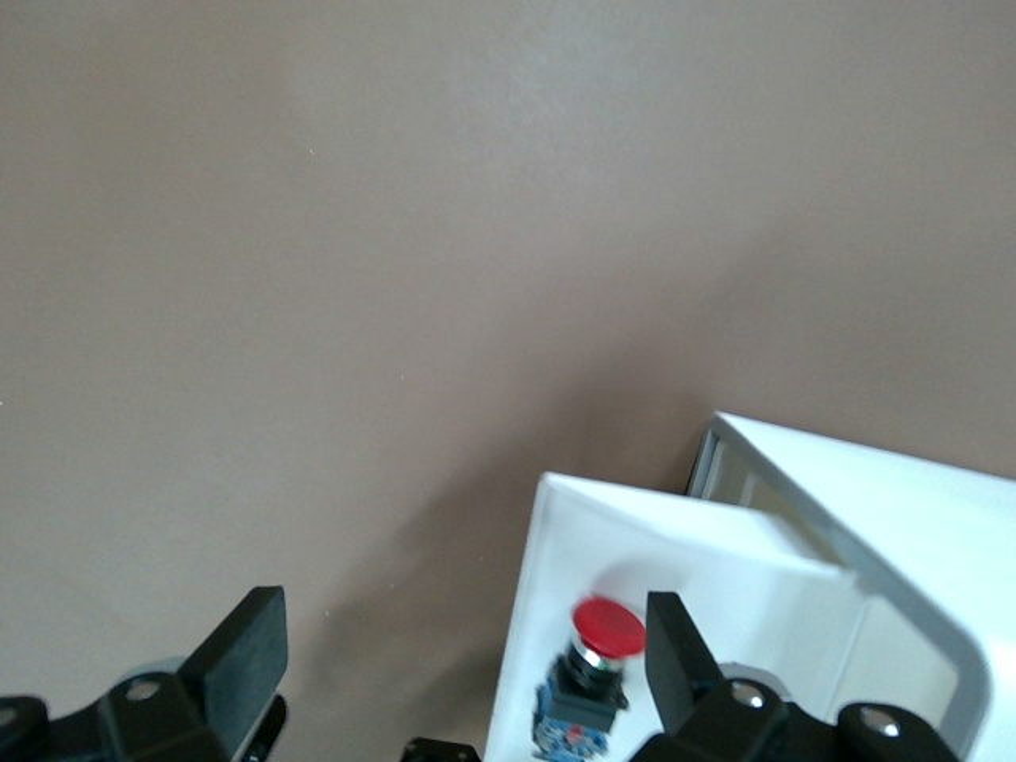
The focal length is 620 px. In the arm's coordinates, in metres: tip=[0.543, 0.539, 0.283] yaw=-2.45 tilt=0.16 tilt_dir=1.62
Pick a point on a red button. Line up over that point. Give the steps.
Red button: at (611, 631)
Spot straight below the gripper: (532, 369)
Error right in the image ≈ 0.047 m
Error up in the image ≈ -0.079 m
Image right, in the arm's axes = (cos(yaw), sin(yaw)) = (cos(-2.45), sin(-2.45)) = (-0.770, -0.638)
Image up, in the arm's axes = (-sin(yaw), cos(yaw)) = (0.638, -0.770)
Move = error right × image right + error up × image up = 0.047 × (-0.770, -0.638) + (-0.079) × (0.638, -0.770) = (-0.087, 0.031) m
New position = tip + move = (0.543, 0.539) + (-0.087, 0.031) = (0.456, 0.570) m
Distance to move = √((-0.087)² + 0.031²) = 0.092 m
Lined up before the move (within 0.02 m)? 0.092 ≥ 0.02, so no
